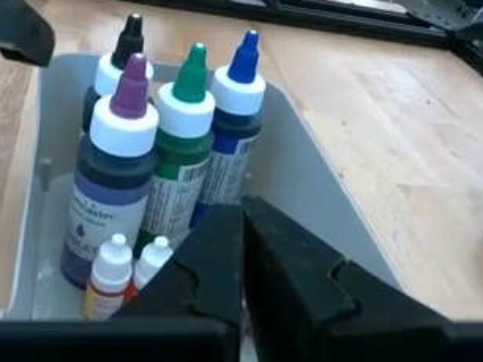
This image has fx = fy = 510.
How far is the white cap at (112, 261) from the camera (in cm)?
22.4
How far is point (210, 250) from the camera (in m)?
0.078
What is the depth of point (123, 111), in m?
0.205
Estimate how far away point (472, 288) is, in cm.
31.1
